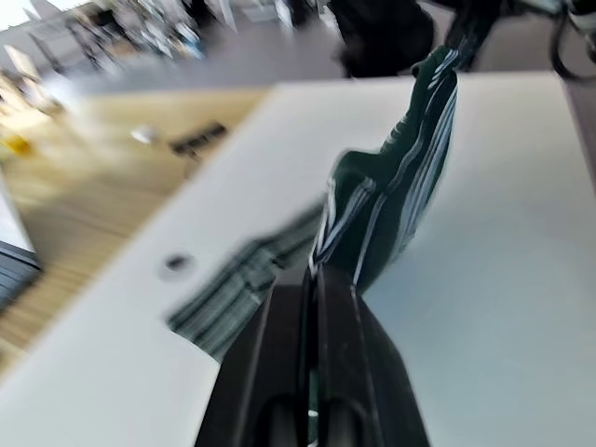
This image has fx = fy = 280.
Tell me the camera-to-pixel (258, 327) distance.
The depth is 0.066 meters.
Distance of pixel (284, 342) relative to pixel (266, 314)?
Somewhere around 0.009 meters.
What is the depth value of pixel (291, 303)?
About 0.071 meters.
